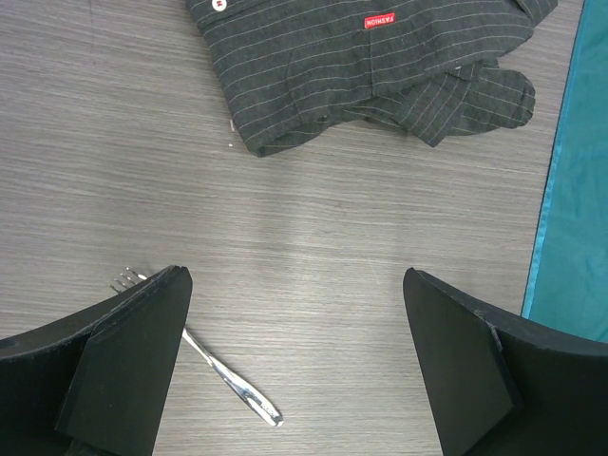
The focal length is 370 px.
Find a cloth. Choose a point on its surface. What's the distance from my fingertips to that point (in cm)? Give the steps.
Where the fingertips would meet: pixel (296, 275), depth ≈ 14.9 cm
Cloth: pixel (300, 66), depth ≈ 29.9 cm
Ahead = object depth - fingertip depth = 29.9 - 14.9 = 15.0 cm
Right of the fingertips ≈ 0.0 cm
Down from the fingertips ≈ -15.0 cm
Total distance = √(ahead² + right² + down²) = √(15.0² + 0.0² + (-15.0)²) = 21.2 cm
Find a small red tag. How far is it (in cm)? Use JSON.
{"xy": [374, 21], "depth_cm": 29.3}
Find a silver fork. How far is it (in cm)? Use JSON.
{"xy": [245, 391], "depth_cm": 33.2}
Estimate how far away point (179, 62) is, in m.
0.33
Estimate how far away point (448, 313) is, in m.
0.11
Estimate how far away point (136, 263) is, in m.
0.32
